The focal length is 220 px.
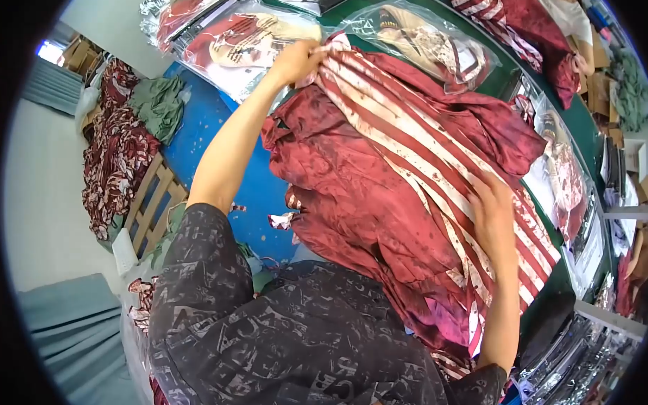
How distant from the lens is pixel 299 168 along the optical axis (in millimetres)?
441

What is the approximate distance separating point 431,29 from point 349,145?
377 mm

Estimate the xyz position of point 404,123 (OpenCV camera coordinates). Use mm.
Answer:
(155, -154, 382)

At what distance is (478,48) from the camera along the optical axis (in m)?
0.333

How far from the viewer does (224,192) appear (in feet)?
1.027

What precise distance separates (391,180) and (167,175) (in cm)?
143.0

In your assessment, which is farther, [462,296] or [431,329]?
[431,329]

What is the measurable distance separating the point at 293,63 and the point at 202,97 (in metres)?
1.395

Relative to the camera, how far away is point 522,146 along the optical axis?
1.022ft

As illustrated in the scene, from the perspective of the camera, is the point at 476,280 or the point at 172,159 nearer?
the point at 476,280

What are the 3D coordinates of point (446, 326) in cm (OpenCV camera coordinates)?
(32.7, 33.8, 45.2)

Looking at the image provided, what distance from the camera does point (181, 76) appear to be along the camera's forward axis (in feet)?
4.300

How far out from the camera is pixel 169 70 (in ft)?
4.263

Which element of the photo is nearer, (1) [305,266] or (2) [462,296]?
(2) [462,296]

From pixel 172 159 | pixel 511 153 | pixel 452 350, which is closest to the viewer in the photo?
pixel 511 153

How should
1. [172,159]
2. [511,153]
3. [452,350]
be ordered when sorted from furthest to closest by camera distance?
[172,159] → [452,350] → [511,153]

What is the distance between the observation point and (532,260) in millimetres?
334

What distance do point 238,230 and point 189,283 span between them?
1.135m

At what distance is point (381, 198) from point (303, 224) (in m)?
0.260

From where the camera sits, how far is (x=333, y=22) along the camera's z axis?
452mm

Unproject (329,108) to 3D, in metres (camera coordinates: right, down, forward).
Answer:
(0.011, -0.200, 0.431)

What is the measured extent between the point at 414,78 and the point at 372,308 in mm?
461

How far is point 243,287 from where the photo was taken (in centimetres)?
24.0
